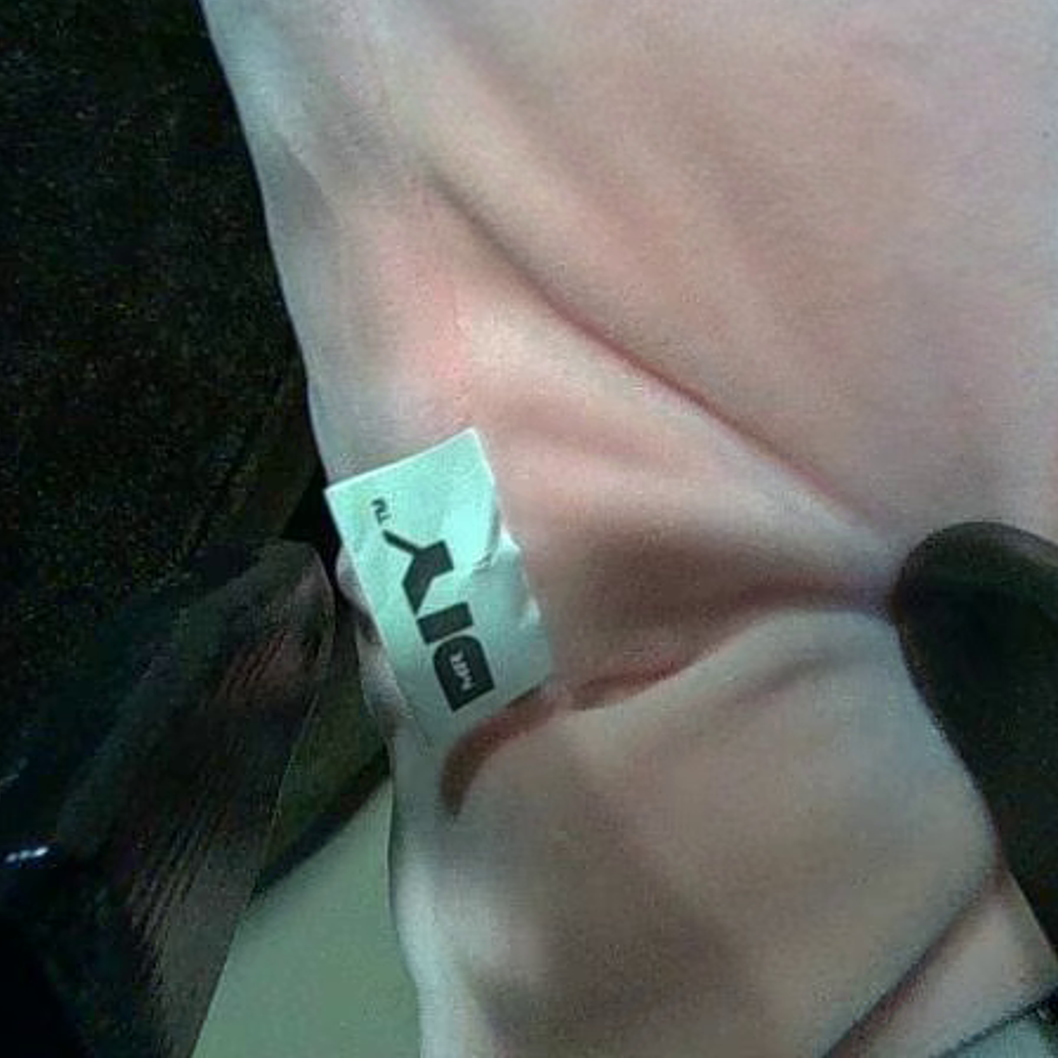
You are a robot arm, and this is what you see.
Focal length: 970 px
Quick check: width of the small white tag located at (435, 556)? 0.6 in.
